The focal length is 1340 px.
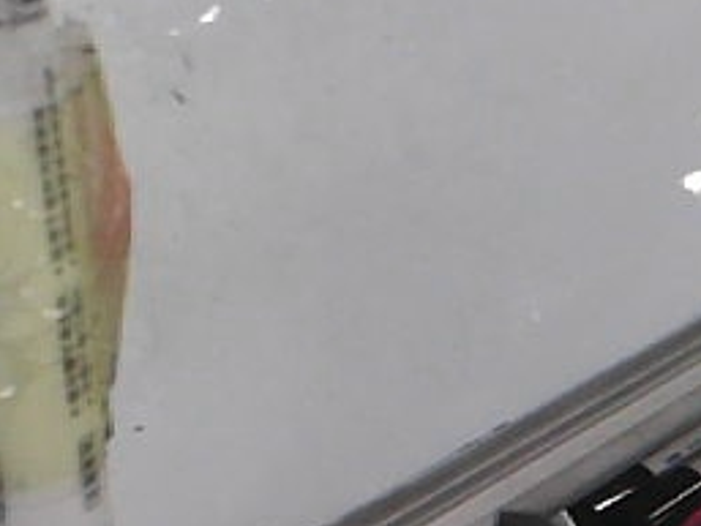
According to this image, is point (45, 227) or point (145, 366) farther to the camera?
point (145, 366)

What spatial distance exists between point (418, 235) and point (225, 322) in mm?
39

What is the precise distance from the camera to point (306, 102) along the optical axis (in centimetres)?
19.6

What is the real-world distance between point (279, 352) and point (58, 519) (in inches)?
2.59

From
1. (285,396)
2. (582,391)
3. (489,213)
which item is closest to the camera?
(285,396)

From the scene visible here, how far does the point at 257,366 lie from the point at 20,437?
0.068 m

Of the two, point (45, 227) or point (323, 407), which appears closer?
point (45, 227)

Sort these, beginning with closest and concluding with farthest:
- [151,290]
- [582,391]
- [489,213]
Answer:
[151,290] → [489,213] → [582,391]

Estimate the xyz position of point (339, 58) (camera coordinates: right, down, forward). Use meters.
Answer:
(-0.002, -0.030, 0.199)

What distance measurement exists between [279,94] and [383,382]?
53 millimetres

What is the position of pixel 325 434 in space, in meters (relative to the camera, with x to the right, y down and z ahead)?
(-0.004, 0.027, 0.214)

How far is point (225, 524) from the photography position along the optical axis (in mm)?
204

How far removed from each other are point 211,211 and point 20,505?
0.200 feet

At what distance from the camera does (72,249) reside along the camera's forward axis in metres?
0.132

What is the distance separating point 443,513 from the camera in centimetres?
23.1

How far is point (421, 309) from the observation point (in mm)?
222

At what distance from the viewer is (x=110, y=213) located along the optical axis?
16.1cm

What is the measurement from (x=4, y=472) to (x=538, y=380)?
12.7 centimetres

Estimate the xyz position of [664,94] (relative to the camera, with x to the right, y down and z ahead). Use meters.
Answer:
(0.057, -0.031, 0.252)

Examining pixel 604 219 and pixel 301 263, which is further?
pixel 604 219

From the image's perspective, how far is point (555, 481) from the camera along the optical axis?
249 millimetres

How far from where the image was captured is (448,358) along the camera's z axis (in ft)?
0.748

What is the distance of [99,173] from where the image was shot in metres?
0.150
